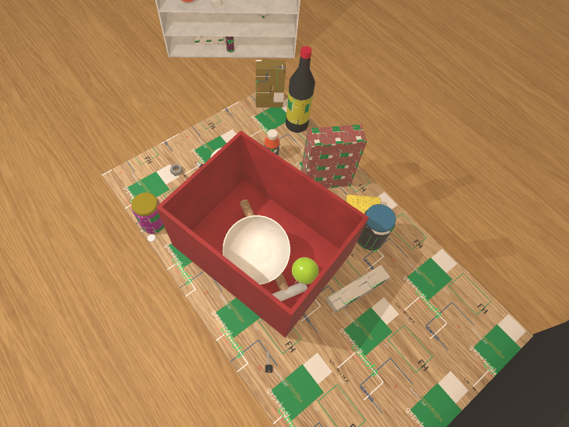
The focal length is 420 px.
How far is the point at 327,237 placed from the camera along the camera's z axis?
1180 millimetres

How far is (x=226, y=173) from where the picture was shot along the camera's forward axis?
1146mm

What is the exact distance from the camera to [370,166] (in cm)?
243.8

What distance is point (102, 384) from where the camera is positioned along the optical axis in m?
1.80

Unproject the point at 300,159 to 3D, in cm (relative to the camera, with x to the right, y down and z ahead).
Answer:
(4.9, -17.1, 132.4)

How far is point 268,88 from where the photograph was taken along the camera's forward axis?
4.393 ft

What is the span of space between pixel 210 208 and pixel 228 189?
0.08 metres

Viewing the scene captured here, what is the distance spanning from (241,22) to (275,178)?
1972 millimetres

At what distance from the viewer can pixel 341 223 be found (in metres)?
1.07

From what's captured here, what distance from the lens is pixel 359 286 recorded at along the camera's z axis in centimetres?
110.0

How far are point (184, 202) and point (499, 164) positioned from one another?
2125mm

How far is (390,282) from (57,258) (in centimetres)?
169.1

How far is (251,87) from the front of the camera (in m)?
2.68

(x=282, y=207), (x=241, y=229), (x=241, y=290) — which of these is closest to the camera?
(x=241, y=290)

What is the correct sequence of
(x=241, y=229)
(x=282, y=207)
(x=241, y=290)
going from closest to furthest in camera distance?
(x=241, y=290) < (x=241, y=229) < (x=282, y=207)

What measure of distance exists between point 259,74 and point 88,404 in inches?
60.27

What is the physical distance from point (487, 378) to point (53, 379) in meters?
1.72

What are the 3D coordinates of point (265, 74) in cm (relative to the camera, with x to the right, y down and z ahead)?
(-5.8, -42.9, 129.0)

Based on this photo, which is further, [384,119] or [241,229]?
[384,119]

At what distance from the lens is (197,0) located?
8.303ft

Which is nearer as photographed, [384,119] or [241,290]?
[241,290]

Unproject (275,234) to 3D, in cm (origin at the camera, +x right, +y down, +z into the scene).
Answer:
(-2.3, 5.7, 111.7)
